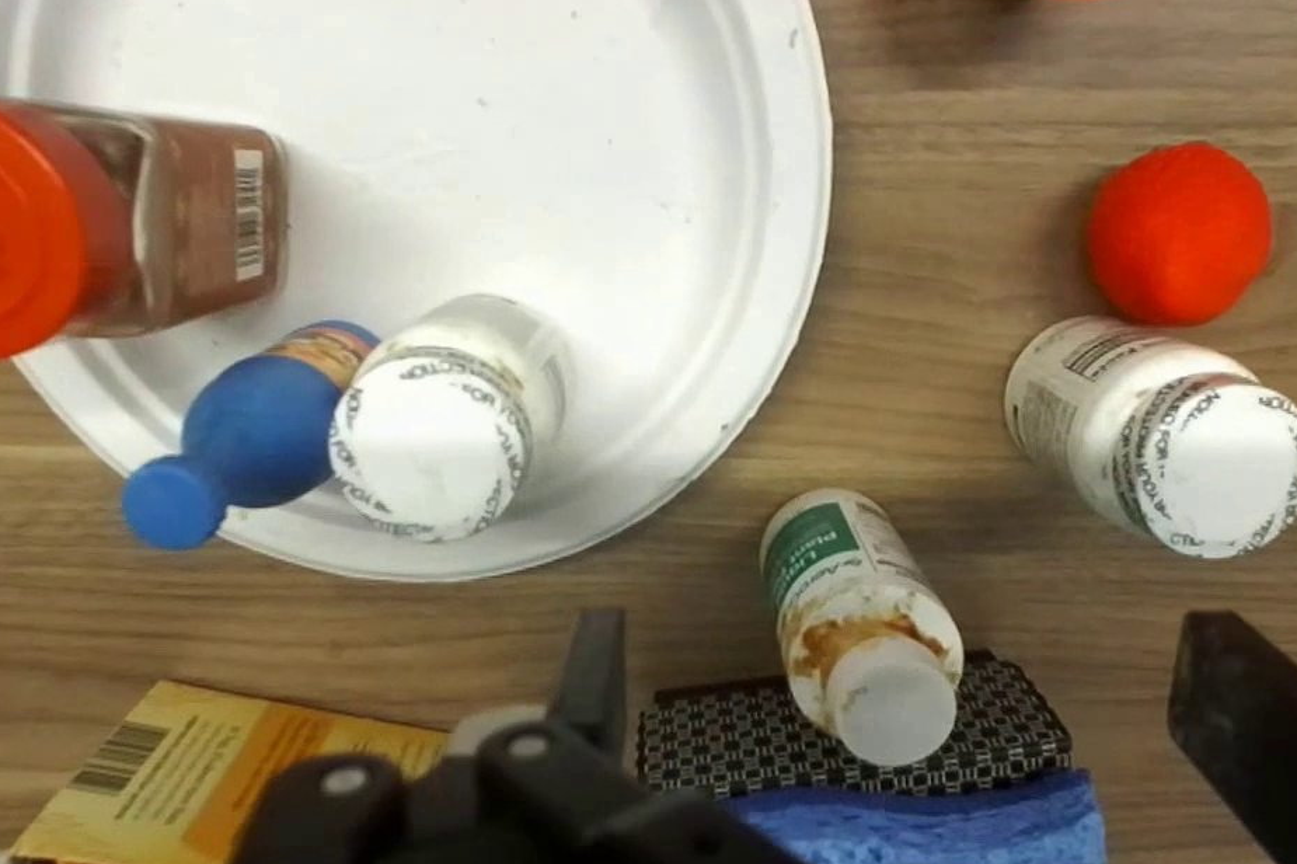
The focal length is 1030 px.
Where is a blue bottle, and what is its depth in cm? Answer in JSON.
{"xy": [253, 460], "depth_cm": 20.5}
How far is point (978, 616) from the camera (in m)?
0.320
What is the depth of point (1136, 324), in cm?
27.2
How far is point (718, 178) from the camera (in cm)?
27.0
